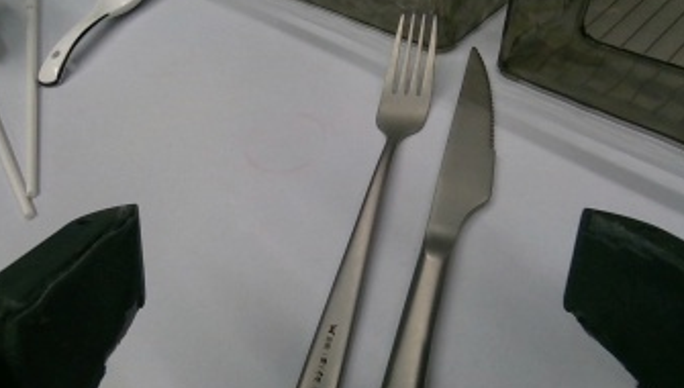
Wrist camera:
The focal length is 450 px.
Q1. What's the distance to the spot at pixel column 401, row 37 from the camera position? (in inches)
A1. 9.7 in

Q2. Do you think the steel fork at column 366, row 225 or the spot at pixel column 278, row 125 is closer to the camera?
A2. the steel fork at column 366, row 225

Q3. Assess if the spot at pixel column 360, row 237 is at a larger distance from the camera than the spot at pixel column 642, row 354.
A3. yes

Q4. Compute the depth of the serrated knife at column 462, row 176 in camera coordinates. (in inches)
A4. 7.2 in

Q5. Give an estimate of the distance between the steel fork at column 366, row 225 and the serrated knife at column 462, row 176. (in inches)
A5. 1.7 in

